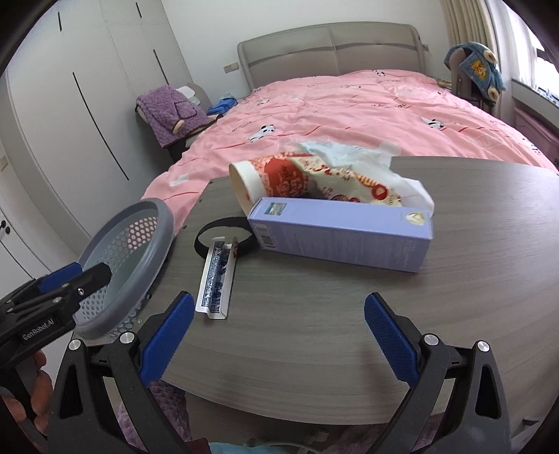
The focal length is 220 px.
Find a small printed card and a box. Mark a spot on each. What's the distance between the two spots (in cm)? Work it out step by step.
Small printed card: at (216, 283), depth ≈ 18.6 cm
Box: at (348, 232), depth ≈ 15.1 cm
Gap in the image plane ≈ 11.7 cm
Depth gap = 18.6 - 15.1 = 3.5 cm
Distance = sqrt(gap in the image plane^2 + depth gap^2) = sqrt(11.7^2 + 3.5^2) = 12.2 cm
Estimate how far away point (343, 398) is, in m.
0.107
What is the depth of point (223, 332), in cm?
16.5
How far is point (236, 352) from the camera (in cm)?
14.9
